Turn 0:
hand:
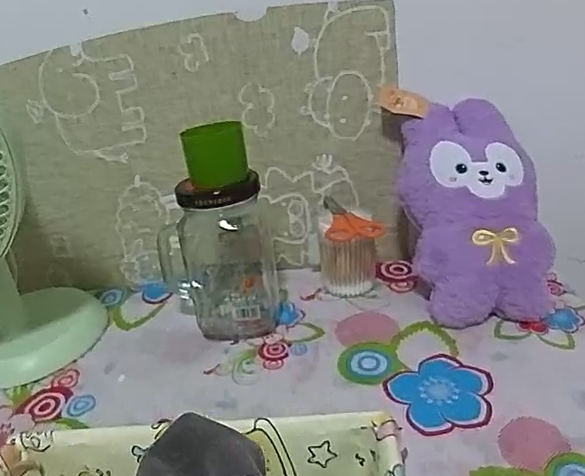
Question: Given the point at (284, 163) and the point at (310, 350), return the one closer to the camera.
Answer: the point at (310, 350)

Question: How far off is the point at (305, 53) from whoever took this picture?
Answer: 0.543 m

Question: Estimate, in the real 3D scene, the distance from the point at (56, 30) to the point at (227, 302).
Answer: 0.341 m

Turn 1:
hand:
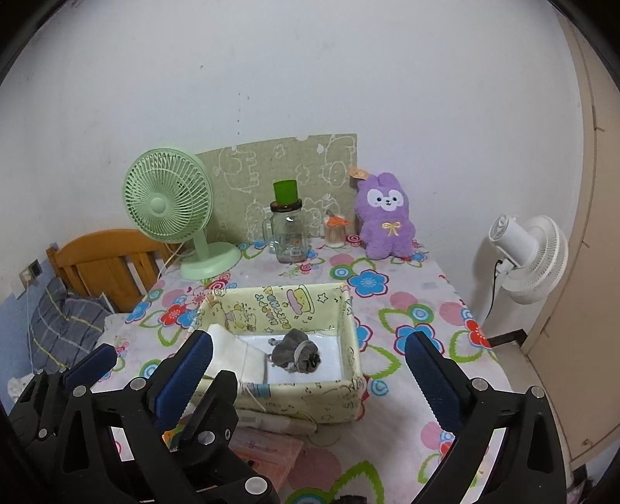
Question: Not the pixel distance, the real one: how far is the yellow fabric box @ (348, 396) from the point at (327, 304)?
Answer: 0.146 m

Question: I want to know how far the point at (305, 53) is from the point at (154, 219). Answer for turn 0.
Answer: 0.244 m

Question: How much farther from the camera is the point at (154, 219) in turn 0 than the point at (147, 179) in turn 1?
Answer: 0.242 m

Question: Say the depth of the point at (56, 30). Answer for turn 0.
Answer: 0.522 m

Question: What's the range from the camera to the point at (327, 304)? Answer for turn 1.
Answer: 0.323 m

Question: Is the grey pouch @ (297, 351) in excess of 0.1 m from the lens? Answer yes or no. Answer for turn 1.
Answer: yes

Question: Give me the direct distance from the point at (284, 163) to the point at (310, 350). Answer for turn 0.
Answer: 0.212 m

